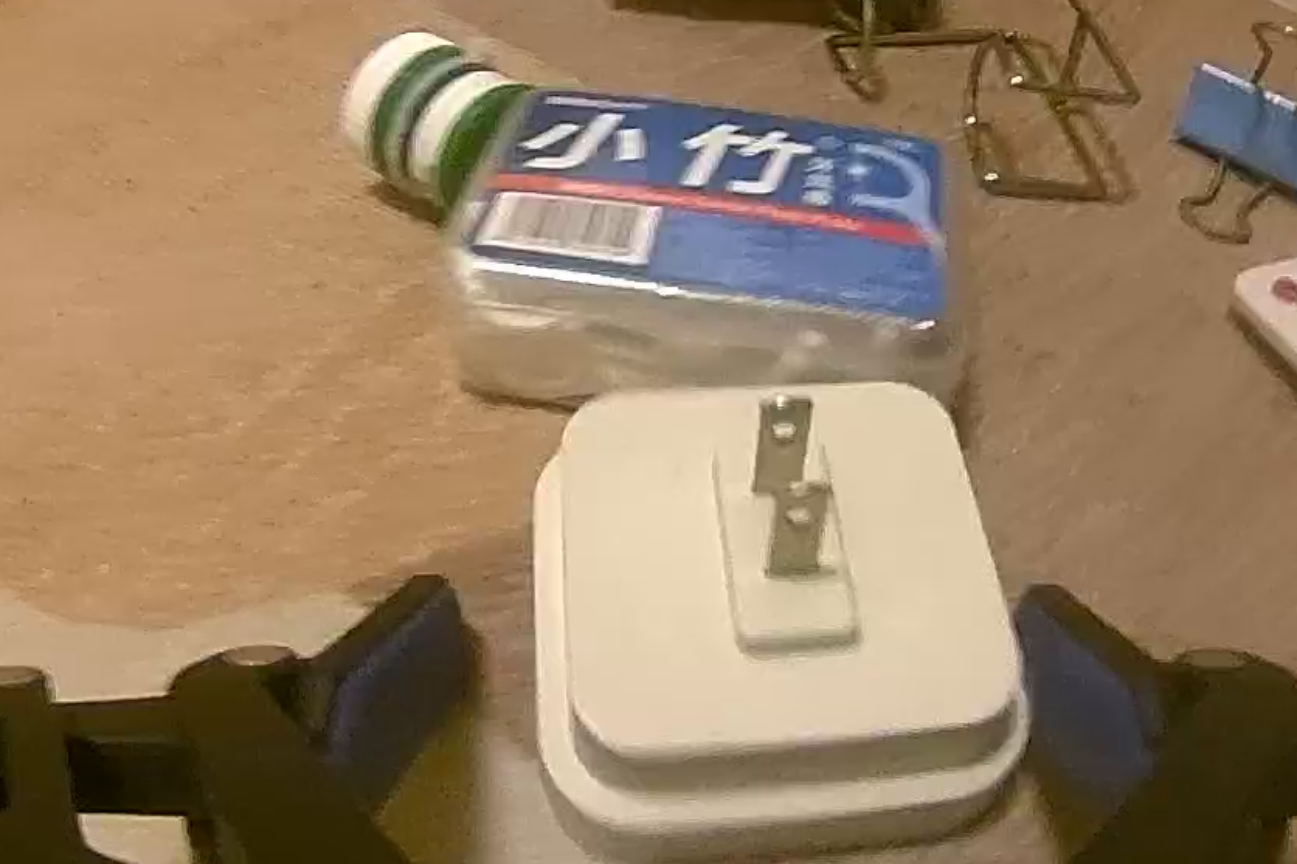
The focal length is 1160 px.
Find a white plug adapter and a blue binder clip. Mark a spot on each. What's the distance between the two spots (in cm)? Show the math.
White plug adapter: pixel (774, 628), depth ≈ 13.1 cm
Blue binder clip: pixel (1232, 118), depth ≈ 25.7 cm
Offset across the image ≈ 14.2 cm
Depth offset = 25.7 - 13.1 = 12.6 cm
Total distance = √(offset across the image² + depth offset²) = √(14.2² + 12.6²) = 19.0 cm
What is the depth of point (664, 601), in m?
0.135
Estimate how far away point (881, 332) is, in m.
0.177
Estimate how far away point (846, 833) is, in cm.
13.6
